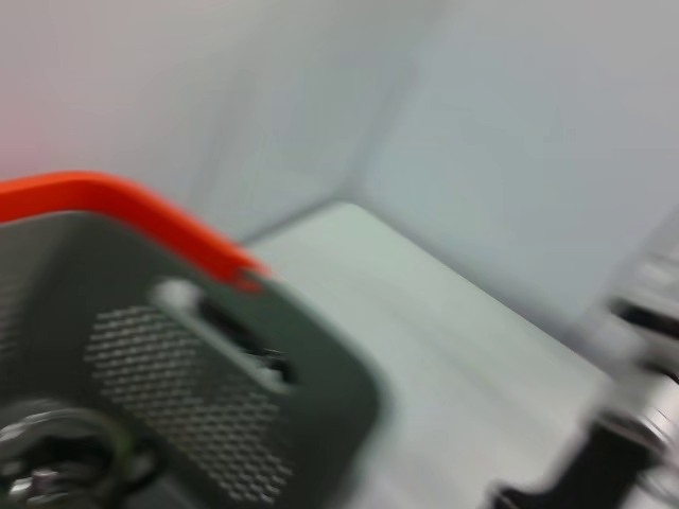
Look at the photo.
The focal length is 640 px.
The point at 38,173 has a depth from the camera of 16.3 inches.
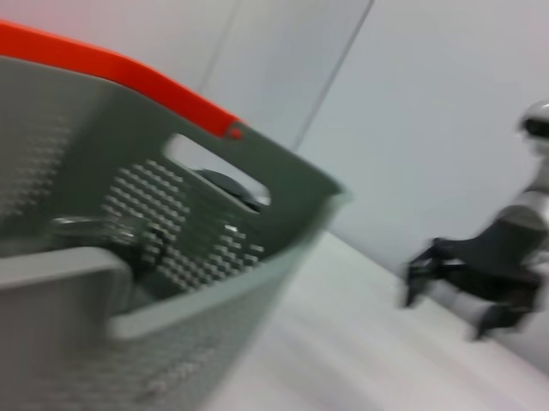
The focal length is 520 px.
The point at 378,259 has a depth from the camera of 38.0 inches.
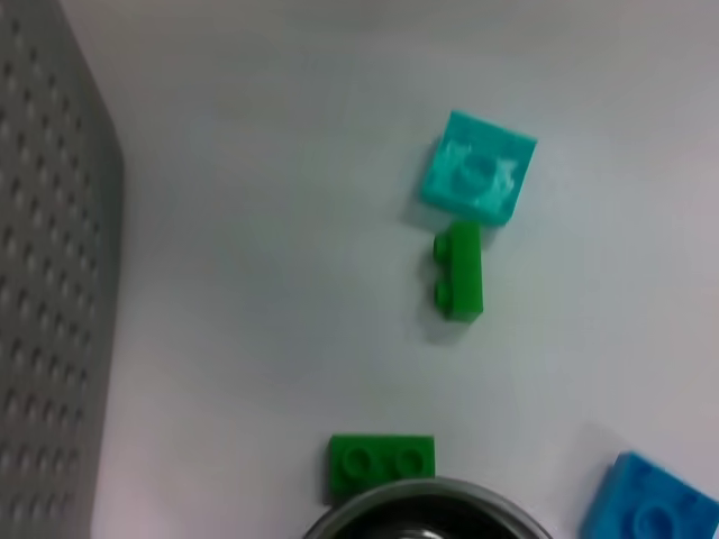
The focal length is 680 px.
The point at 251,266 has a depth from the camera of 8.9 inches.
